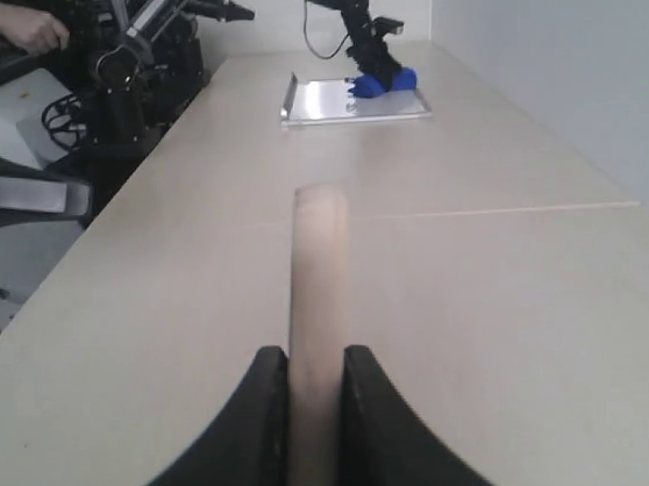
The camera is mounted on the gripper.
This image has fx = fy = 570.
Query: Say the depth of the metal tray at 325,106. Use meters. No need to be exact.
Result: The camera is 1.24 m from the metal tray at 325,106.
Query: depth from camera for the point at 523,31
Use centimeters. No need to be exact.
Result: The point at 523,31 sits about 110 cm away.
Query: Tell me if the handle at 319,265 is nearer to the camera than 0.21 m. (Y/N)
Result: Y
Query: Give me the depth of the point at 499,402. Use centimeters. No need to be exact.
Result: I'd say 44 cm.
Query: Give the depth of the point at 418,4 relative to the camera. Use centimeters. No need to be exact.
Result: The depth is 190 cm.
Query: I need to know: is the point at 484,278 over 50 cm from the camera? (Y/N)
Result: Y
